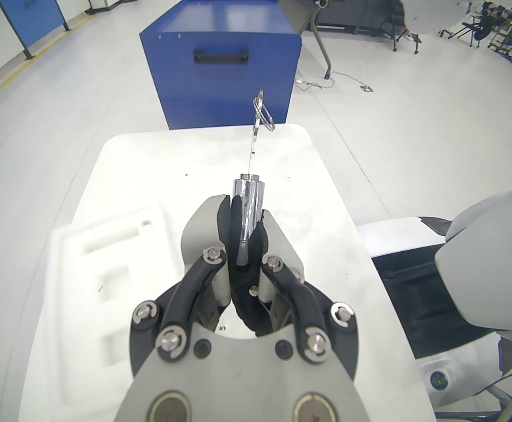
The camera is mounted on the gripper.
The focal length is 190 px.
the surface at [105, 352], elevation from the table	1 inch
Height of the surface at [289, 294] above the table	10 inches
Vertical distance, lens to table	13 inches
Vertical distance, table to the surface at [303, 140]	0 inches
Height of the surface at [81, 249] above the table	1 inch
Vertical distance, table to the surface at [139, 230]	1 inch
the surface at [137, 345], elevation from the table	11 inches
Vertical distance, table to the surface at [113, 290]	1 inch
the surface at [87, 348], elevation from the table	1 inch
